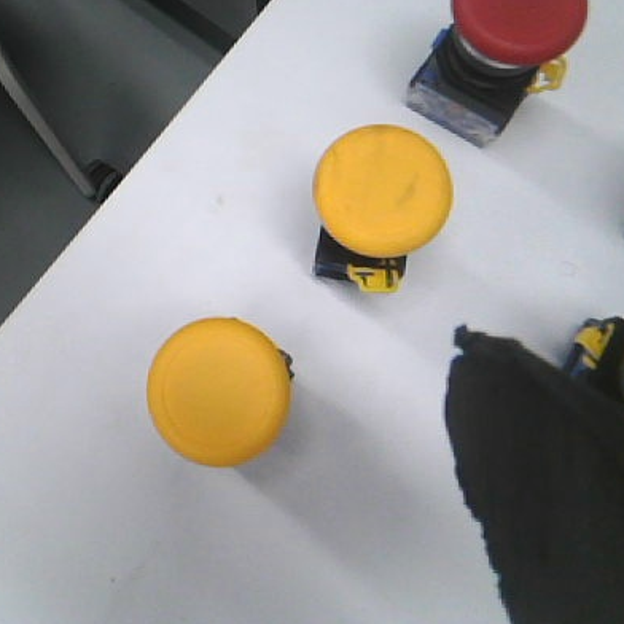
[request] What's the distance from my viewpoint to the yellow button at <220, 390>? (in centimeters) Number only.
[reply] 20.4
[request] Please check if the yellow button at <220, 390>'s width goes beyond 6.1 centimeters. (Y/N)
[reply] N
